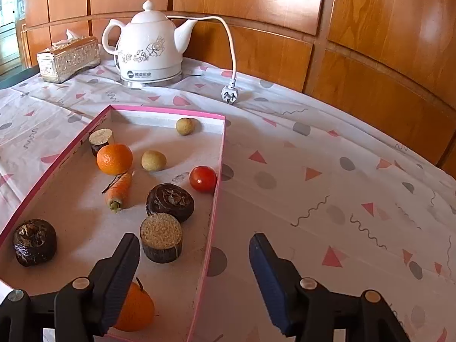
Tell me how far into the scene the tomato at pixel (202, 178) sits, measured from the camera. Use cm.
Roughly 24.2 centimetres
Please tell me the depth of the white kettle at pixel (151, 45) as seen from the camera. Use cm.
Roughly 42.3 centimetres
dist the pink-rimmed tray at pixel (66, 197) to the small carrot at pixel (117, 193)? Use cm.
Roughly 7.1 centimetres
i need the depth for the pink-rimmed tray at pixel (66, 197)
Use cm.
Roughly 23.7 centimetres
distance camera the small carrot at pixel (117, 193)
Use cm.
Roughly 22.2 centimetres
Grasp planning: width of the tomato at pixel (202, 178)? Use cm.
Roughly 2.9 centimetres
